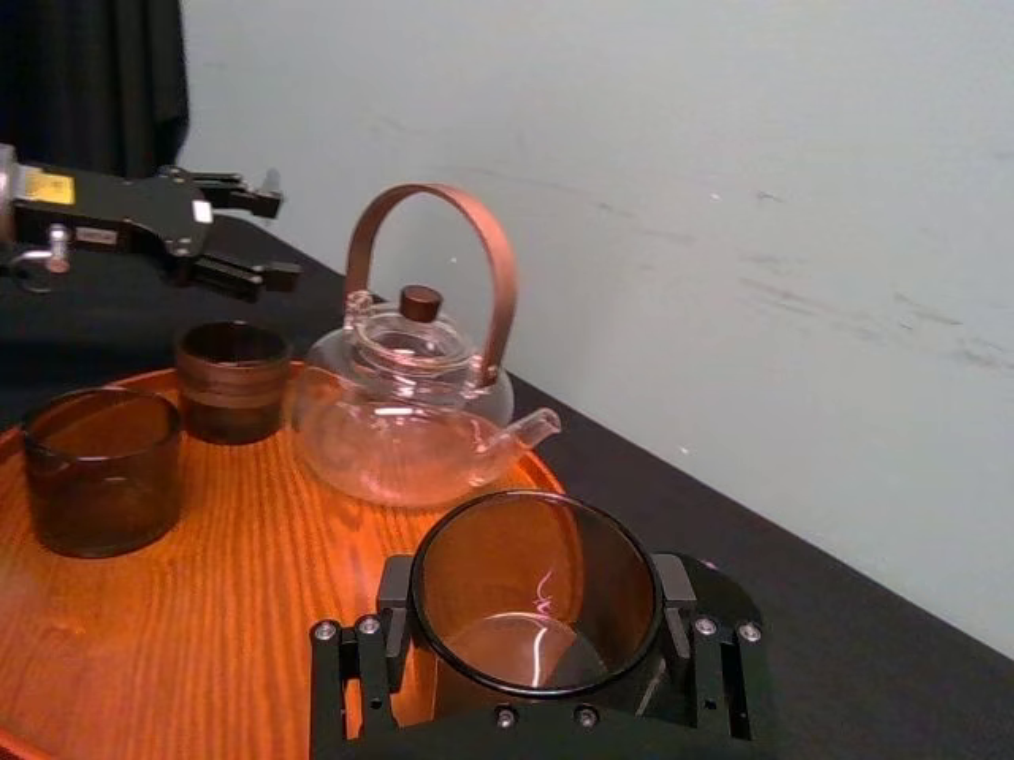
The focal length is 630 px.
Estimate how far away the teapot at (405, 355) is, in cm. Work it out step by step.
Actual size ~ 18.7 cm
Edge pixels: (366, 211), (446, 501)
Size in pixels = sqrt((446 - 366)**2 + (501 - 211)**2) = 301 px
Depth = focal length * actual size / size in pixels = 630 * 18.7 / 301 = 39.1 cm
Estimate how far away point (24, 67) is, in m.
0.856
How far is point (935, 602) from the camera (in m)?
0.427
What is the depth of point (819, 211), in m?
0.427
